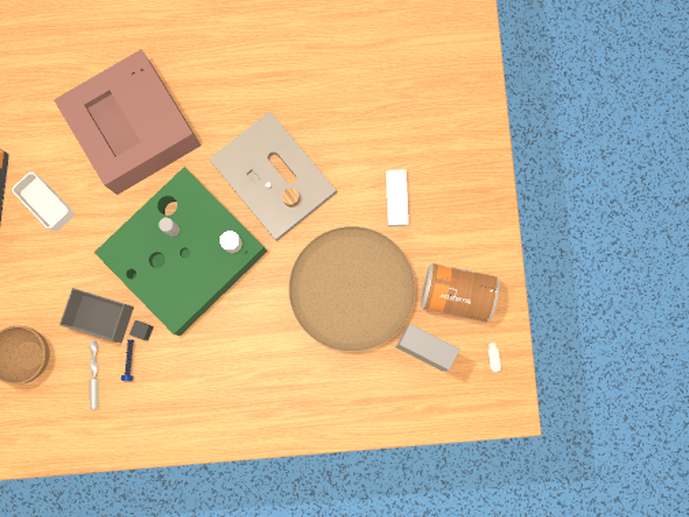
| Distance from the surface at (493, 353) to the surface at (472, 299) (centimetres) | 11 |
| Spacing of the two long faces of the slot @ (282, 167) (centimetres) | 2 |
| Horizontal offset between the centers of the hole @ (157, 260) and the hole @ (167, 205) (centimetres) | 9 |
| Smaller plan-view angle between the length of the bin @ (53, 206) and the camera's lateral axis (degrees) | 46 |
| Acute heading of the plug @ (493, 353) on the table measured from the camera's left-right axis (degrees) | 83 |
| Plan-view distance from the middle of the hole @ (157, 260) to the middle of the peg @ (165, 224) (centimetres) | 5 |
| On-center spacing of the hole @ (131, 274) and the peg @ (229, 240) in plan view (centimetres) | 16 |
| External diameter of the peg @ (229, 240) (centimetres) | 3 |
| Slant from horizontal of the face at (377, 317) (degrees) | 0 |
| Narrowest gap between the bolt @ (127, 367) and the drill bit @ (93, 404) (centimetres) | 4 |
